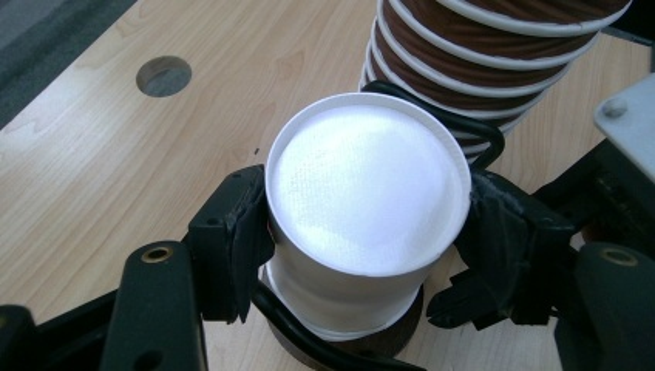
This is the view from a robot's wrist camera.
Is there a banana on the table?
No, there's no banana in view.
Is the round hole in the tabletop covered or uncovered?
It's uncovered.
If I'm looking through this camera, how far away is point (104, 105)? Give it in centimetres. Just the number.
28.8
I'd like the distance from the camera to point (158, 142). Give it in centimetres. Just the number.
27.5
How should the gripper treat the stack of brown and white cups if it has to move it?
Grip it gently near the bottom and keep it level so the cups don't get crushed or slide apart.
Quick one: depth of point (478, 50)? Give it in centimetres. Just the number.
11.8
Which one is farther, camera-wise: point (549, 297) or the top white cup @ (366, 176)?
top white cup @ (366, 176)
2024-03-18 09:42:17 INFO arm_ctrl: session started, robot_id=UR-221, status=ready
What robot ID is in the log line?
The robot ID is UR-221.
